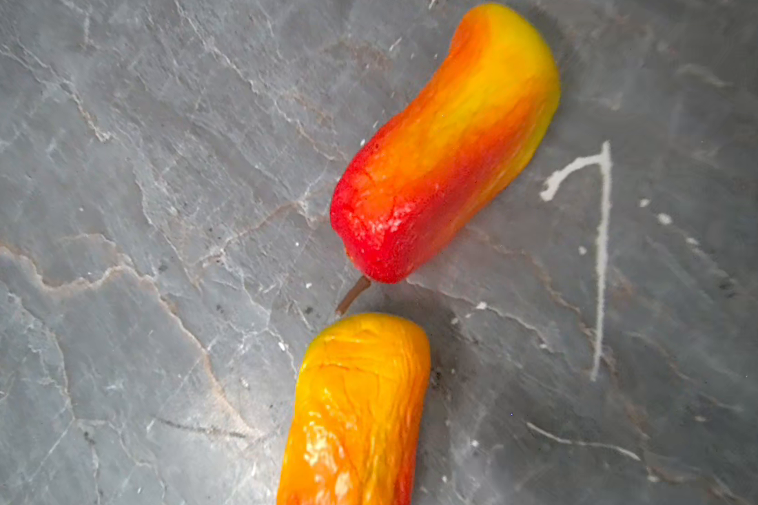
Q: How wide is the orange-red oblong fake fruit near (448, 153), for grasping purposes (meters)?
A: I'd say 0.036 meters.
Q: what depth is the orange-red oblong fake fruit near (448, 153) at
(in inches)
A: Looks like 4.8 inches.
